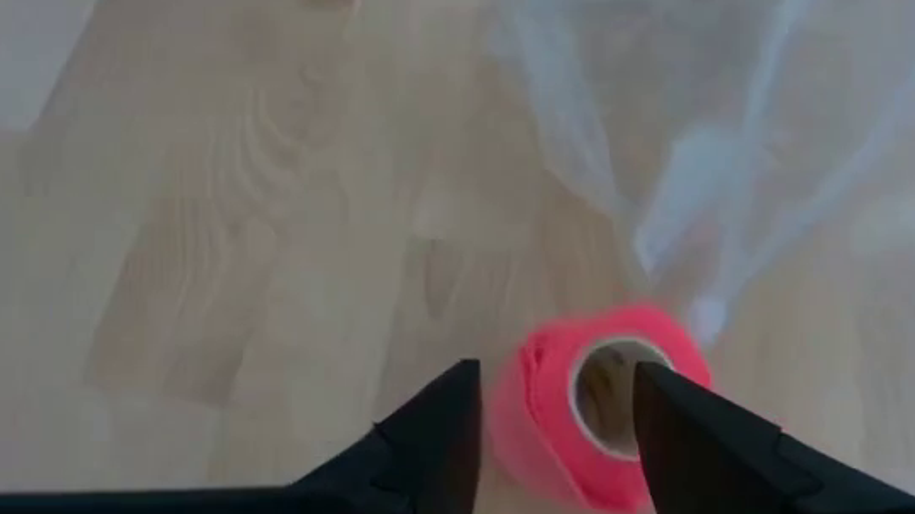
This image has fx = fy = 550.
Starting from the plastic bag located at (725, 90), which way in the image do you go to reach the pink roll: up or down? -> down
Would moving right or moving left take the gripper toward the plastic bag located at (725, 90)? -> right
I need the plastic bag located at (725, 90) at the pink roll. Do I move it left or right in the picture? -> left
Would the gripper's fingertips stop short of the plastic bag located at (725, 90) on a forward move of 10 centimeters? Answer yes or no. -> yes
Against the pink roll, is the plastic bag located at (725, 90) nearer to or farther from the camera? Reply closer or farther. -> farther
